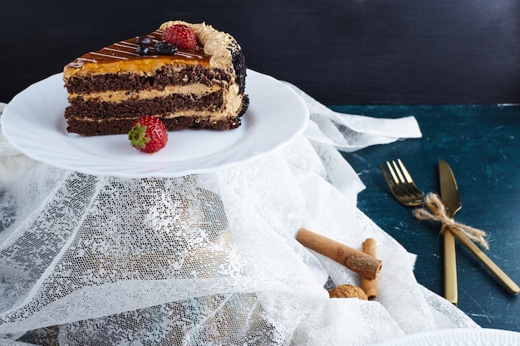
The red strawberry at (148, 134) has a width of 2.9 cm.
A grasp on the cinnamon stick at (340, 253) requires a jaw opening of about 1.5 cm.
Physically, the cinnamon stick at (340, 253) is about 7.4 cm in length.
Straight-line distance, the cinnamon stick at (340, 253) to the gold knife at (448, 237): 10.5 cm.
